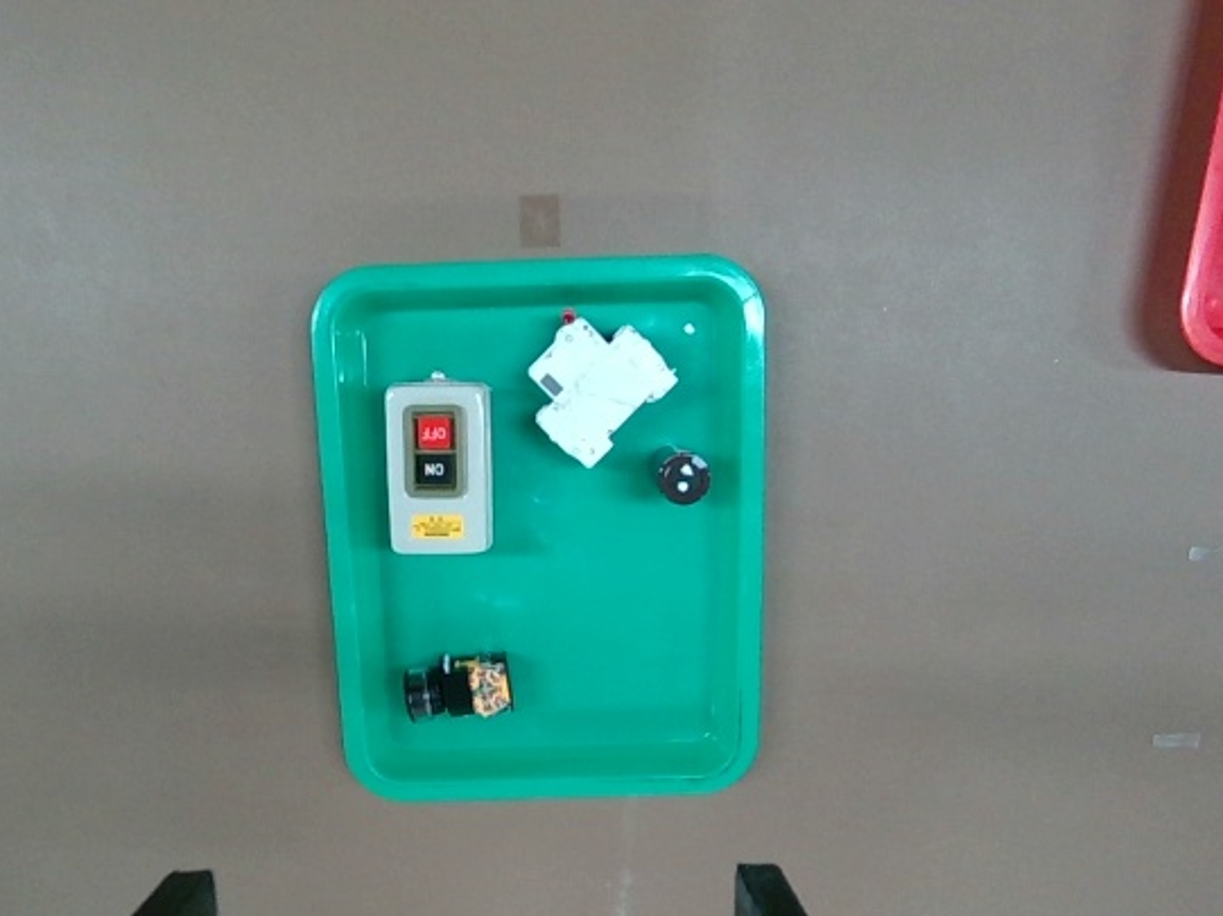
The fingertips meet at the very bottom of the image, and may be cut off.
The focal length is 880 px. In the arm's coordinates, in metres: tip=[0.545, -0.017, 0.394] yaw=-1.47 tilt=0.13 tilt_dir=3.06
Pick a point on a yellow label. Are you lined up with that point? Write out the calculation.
Yellow label: at (430, 525)
Going straight down, the gripper lands at: (534, 515)
Offset right in the image ≈ -0.059 m
Offset up in the image ≈ 0.005 m
Image right, in the arm's axes = (cos(yaw), sin(yaw)) = (cos(-1.47), sin(-1.47)) = (0.101, -0.995)
Image up, in the arm's axes = (-sin(yaw), cos(yaw)) = (0.995, 0.101)
Move = offset right * image right + offset up * image up = -0.059 * (0.101, -0.995) + 0.005 * (0.995, 0.101) = (-0.001, 0.059) m
Target = tip + move = (0.545, -0.017) + (-0.001, 0.059) = (0.544, 0.042) m
Distance to move = sqrt((-0.001)^2 + 0.059^2) = 0.059 m
Lined up (within 0.02 m)? 0.059 >= 0.02, so no
